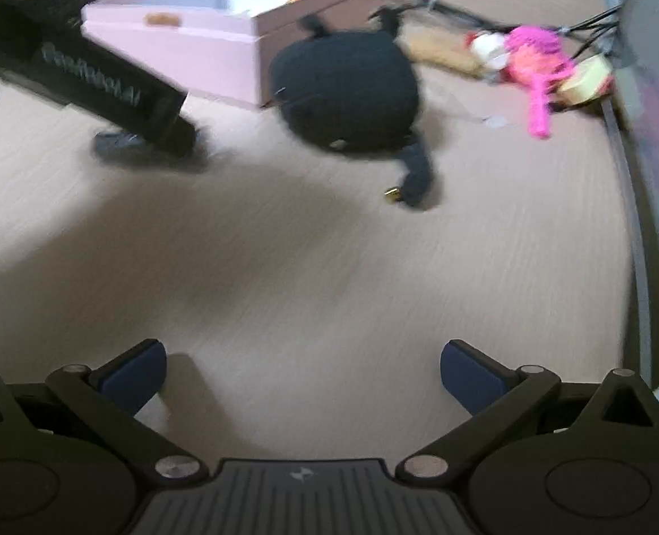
is point (630, 72) more distant from the lens than point (469, 237) Yep.
Can you tell me whether point (59, 94) or point (341, 281) is closer to the camera? Tell me briefly. Out of point (59, 94) and point (341, 281), closest to the camera is point (59, 94).
Which is farther out, point (589, 116) or point (172, 294)? Tell me briefly. Seen from the camera, of point (589, 116) and point (172, 294) the further one is point (589, 116).
How far does the camera sit from point (314, 29)? Use cm. Tell me briefly. The estimated depth of point (314, 29) from the camera is 20.2cm.
Determine the distance from point (172, 294) to point (314, 29). Use cm. Tell me briefly. A string stretched from point (172, 294) to point (314, 29) would measure 15.5cm.
Tell me how far it is between point (630, 72) and point (469, 237). Use cm. Tell me briefly. Point (630, 72) and point (469, 237) are 22.4cm apart.
